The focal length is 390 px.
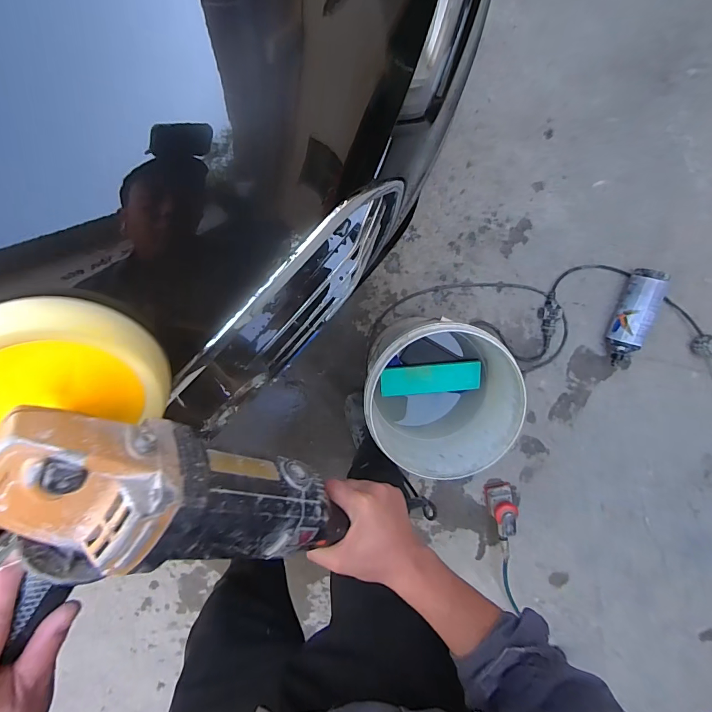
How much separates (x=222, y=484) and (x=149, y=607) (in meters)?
1.408

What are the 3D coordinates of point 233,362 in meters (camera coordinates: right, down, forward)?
(-0.140, 0.007, 0.447)

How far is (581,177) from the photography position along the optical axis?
1.077 meters

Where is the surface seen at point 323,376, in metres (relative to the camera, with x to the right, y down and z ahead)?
(-0.097, 0.062, 1.166)

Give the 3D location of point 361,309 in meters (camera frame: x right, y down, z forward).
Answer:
(0.016, -0.134, 1.138)

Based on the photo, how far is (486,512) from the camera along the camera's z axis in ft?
4.251

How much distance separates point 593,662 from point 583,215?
5.105 feet

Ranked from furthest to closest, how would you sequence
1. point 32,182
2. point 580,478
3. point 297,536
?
point 580,478, point 32,182, point 297,536

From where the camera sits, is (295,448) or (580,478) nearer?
(295,448)

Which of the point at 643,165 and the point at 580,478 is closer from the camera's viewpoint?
the point at 643,165

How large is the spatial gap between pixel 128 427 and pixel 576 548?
1.573m

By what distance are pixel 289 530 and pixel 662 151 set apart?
132.0 centimetres

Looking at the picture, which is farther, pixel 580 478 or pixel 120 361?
pixel 580 478

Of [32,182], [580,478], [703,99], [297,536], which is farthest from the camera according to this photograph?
[580,478]

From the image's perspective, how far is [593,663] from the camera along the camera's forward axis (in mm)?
1407

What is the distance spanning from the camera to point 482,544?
4.359 ft

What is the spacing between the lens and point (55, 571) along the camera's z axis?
0.825ft

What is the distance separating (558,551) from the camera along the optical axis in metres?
1.384

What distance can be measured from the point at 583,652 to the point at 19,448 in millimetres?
1854

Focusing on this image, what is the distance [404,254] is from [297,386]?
1.608 ft

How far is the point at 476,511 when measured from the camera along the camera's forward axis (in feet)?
4.296

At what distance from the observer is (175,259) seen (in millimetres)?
517

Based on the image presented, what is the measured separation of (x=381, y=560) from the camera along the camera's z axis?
395 millimetres
